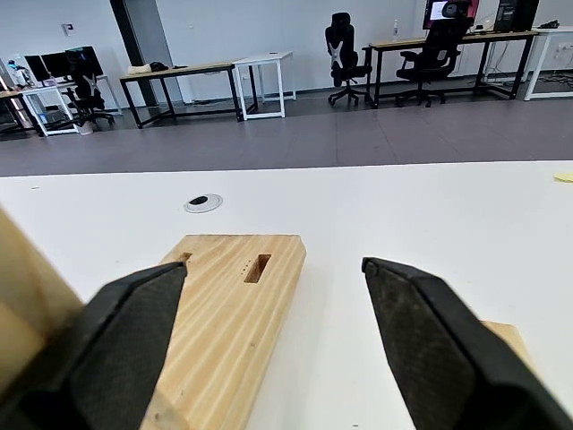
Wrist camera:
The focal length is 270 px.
(1) How much extra depth does the point at (283, 280) have over the point at (403, 296)?
Solution: 13.5 centimetres
(2) So how far away from us is the point at (316, 216) in this picture?
Solution: 33.8 centimetres
(3) Work out whether the point at (166, 305) or the point at (277, 346) is the more distant one.
Solution: the point at (277, 346)
(4) Find the depth of the point at (551, 403).
Solution: 4.4 centimetres
(5) Let me check the distance from the point at (277, 346) to the point at (316, 216).
Solution: 18.1 centimetres
(6) In this photo, does the point at (98, 295) lie less than 4.8 centimetres from the point the shot was taken from? Yes or no?
Solution: no
